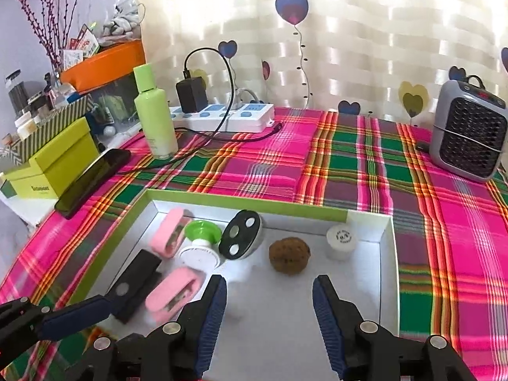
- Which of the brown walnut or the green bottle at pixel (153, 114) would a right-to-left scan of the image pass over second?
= the green bottle
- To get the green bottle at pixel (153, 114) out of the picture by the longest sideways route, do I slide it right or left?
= right
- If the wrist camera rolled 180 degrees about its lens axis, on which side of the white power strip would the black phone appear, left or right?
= right
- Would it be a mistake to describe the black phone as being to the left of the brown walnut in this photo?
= no
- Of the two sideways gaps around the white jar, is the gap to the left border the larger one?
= yes
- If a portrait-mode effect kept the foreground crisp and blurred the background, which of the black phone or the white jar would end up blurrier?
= the black phone
